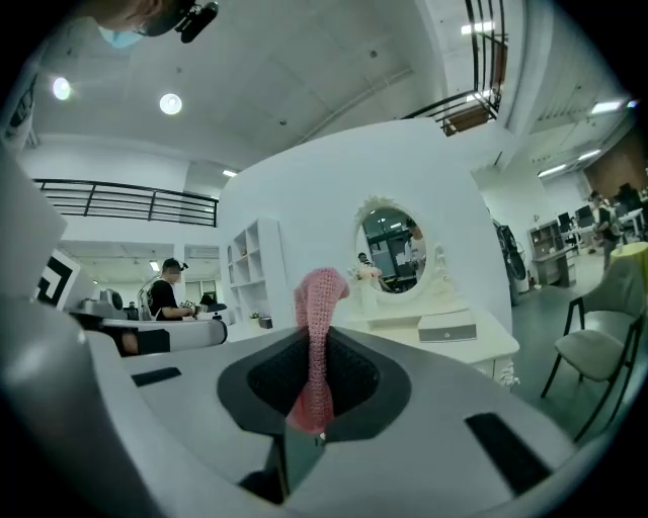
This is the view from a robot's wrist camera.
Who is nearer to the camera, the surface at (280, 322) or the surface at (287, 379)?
the surface at (287, 379)
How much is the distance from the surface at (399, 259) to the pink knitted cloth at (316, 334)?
0.954 metres
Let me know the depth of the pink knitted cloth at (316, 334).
0.097 metres
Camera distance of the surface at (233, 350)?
0.064 metres
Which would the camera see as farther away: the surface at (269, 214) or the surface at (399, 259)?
the surface at (269, 214)
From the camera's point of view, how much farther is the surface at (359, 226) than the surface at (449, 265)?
0.364 metres
